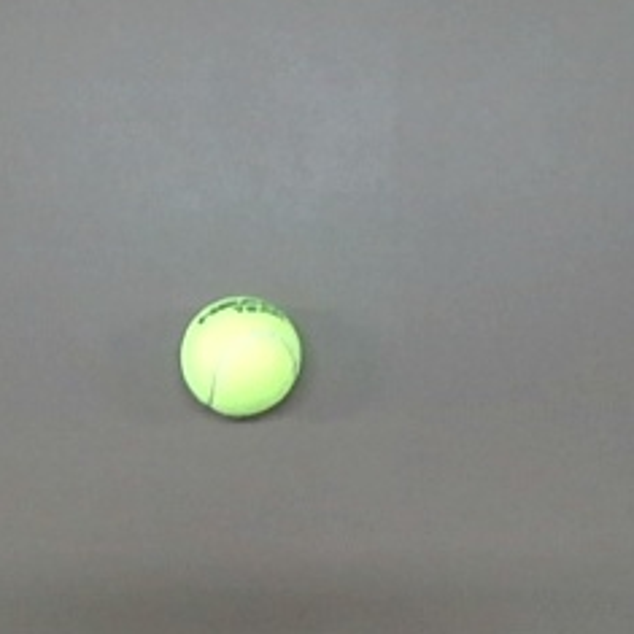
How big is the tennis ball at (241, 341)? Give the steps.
Actual size ≈ 6.5 cm
Opposite edges: (241, 298), (241, 416)
Size in pixels = 416 − 298 = 118 px
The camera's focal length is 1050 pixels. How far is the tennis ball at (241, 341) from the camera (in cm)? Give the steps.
Depth = focal length × actual size ÷ size in pixels = 1050 × 6.5 ÷ 118 = 57.8 cm
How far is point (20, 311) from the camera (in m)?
0.62
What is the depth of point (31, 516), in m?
0.62
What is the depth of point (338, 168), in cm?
61.4
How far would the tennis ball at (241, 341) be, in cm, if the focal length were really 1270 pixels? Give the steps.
Depth = focal length × actual size ÷ size in pixels = 1270 × 6.5 ÷ 118 = 70.0 cm
